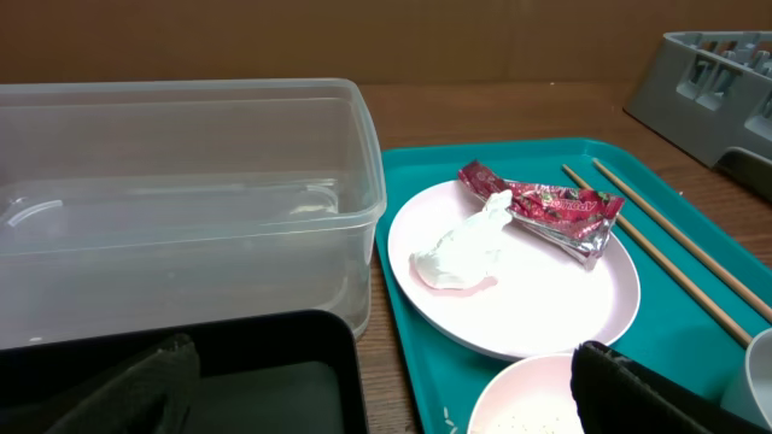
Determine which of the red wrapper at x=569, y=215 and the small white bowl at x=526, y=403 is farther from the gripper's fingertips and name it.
the red wrapper
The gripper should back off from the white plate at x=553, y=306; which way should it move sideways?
left
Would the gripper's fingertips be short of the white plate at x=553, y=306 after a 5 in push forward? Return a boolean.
true
